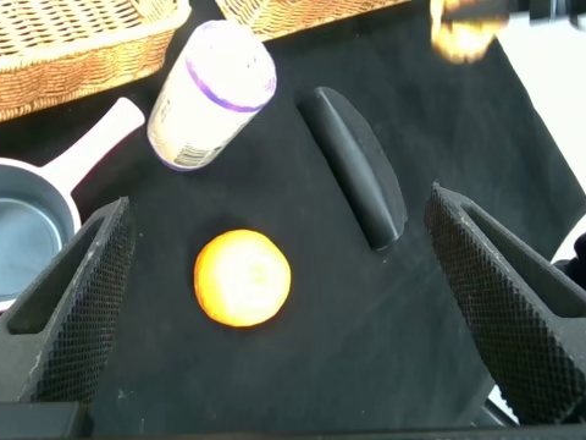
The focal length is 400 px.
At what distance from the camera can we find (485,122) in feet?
2.033

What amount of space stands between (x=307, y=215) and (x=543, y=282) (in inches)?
11.70

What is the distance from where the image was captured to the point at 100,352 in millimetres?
89

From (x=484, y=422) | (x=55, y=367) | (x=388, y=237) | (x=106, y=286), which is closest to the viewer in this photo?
(x=55, y=367)

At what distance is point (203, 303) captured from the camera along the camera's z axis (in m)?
0.292

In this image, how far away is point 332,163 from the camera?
1.353 ft

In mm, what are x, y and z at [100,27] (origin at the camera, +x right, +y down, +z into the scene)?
(-163, -163, 315)

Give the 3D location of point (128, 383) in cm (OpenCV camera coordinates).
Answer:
(-11.4, 11.3, 26.1)

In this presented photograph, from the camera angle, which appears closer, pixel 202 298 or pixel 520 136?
pixel 202 298

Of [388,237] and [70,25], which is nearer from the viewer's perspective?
[70,25]

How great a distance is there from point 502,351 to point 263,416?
0.831 feet

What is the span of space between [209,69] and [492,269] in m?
0.204

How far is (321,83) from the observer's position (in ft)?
1.466

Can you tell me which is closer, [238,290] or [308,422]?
[238,290]

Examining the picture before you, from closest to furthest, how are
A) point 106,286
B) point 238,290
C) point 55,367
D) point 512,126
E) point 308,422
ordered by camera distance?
1. point 55,367
2. point 106,286
3. point 238,290
4. point 308,422
5. point 512,126

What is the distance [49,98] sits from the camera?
0.893 ft

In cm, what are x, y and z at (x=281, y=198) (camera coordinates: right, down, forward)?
(-1.2, -2.0, 37.4)

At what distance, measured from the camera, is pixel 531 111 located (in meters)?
0.706

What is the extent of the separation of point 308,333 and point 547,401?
280 millimetres

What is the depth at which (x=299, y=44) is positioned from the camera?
0.444m

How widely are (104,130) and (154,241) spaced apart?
9.4 centimetres

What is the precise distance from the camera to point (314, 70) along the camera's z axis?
1.462 ft

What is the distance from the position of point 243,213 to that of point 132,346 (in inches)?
5.59
